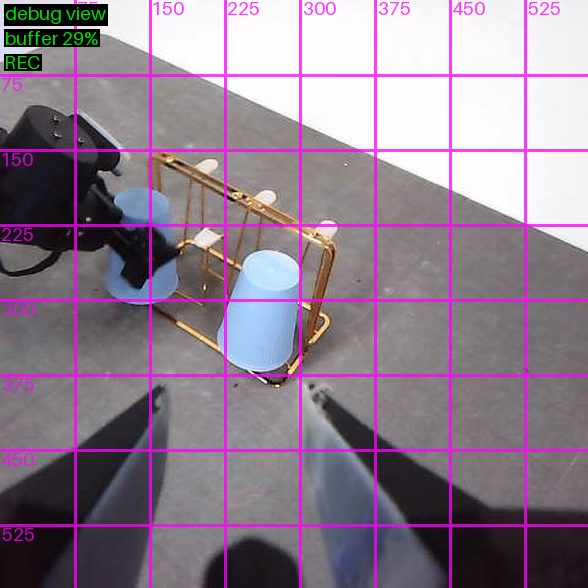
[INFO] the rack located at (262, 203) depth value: 550 mm
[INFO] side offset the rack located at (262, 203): Right: 19 mm
